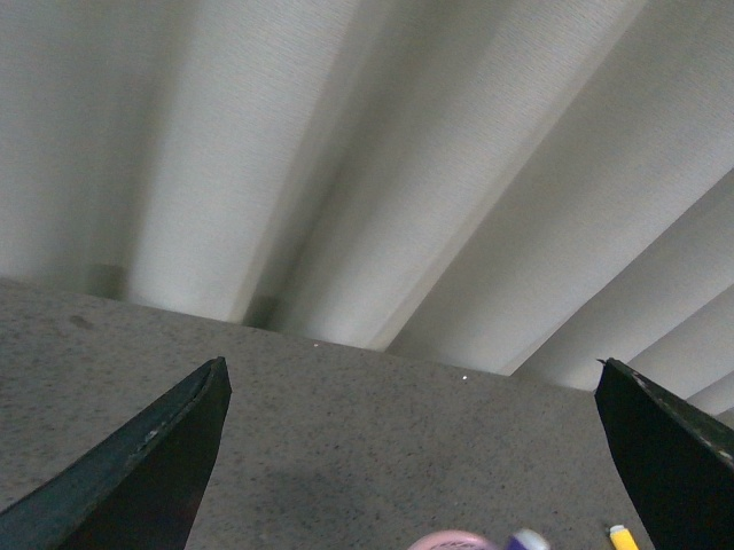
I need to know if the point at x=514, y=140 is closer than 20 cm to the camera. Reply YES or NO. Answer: NO
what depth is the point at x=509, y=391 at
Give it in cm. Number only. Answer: 48.2
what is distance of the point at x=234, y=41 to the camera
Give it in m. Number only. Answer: 0.237
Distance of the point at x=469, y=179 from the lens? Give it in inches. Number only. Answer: 12.1
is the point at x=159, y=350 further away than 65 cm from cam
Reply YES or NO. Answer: NO
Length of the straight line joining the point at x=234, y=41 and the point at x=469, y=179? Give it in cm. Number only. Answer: 16.5
